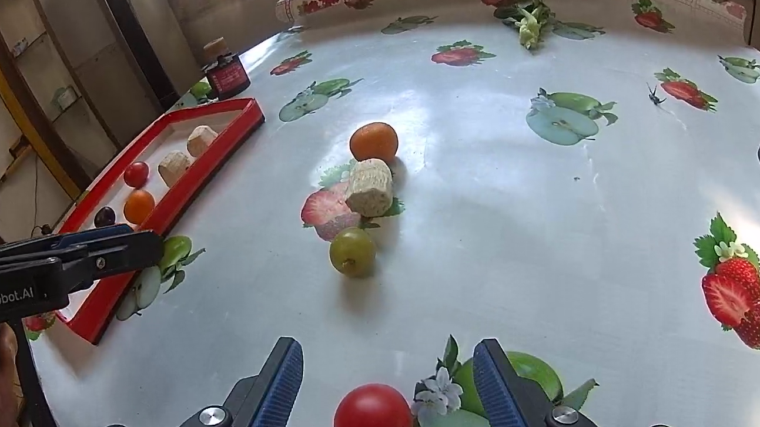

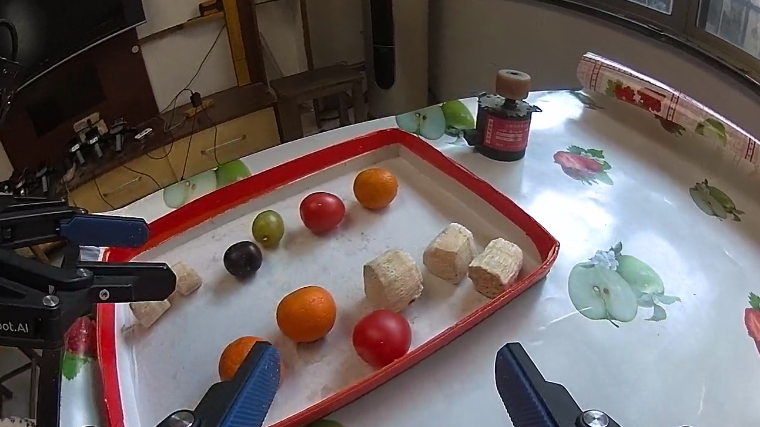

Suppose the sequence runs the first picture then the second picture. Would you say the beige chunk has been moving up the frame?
no
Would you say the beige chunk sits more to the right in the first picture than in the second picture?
no
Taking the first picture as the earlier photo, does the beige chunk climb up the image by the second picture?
no
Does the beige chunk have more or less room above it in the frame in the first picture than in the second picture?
less
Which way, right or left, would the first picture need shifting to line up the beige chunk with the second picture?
right
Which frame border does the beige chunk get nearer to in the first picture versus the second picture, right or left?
left
